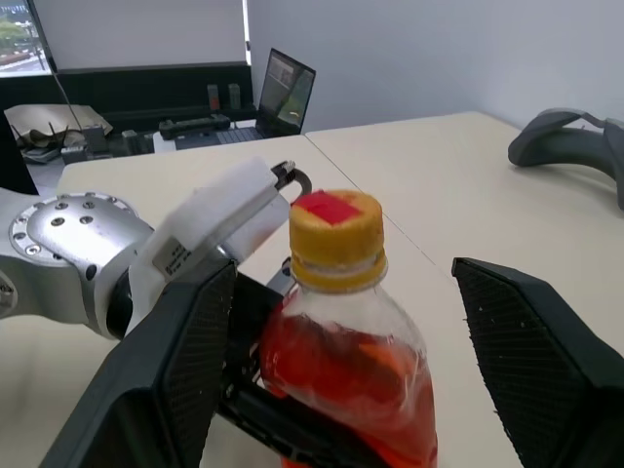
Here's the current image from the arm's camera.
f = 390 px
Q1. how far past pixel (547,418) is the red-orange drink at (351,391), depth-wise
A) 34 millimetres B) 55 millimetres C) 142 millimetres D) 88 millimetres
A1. B

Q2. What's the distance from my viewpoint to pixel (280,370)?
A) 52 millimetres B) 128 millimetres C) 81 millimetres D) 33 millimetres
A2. B

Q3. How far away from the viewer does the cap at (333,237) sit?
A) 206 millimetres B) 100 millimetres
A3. B

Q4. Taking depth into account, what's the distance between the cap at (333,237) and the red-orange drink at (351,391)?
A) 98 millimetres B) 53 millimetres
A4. B

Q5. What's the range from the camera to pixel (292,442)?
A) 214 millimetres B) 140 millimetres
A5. B

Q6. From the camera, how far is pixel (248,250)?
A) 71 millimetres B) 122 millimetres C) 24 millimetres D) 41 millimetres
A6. B

